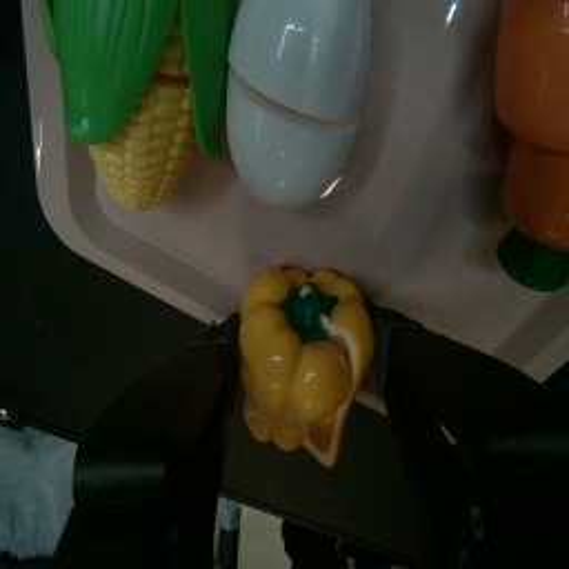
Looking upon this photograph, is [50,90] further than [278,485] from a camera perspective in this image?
No

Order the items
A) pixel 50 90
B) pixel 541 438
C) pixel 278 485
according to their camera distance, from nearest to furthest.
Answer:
1. pixel 541 438
2. pixel 50 90
3. pixel 278 485

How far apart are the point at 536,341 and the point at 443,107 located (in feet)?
0.28

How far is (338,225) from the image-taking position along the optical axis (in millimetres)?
139

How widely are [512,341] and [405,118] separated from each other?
8.8cm

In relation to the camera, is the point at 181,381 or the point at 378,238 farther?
the point at 378,238

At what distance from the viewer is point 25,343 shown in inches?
7.38

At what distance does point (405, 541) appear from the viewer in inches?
8.76

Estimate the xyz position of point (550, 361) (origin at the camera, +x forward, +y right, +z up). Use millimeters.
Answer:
(142, 108, -24)

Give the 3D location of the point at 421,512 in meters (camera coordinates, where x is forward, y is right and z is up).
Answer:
(0.103, 0.040, -0.051)

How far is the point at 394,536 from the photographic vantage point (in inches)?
8.74

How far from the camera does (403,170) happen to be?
127 mm

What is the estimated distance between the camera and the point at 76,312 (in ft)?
0.57

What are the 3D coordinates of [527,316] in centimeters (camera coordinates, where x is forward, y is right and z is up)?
(14.4, 10.0, -1.1)

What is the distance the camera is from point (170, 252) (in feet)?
0.49

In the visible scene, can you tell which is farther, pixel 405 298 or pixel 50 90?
pixel 405 298

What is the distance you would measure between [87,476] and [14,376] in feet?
0.57

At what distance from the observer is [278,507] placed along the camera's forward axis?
221mm

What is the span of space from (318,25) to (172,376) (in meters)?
0.08

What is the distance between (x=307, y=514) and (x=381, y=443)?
0.07 metres

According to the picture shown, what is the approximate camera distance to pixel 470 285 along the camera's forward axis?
0.468 feet

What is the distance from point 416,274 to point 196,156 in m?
0.10

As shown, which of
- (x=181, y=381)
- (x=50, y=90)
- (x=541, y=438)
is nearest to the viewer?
(x=541, y=438)
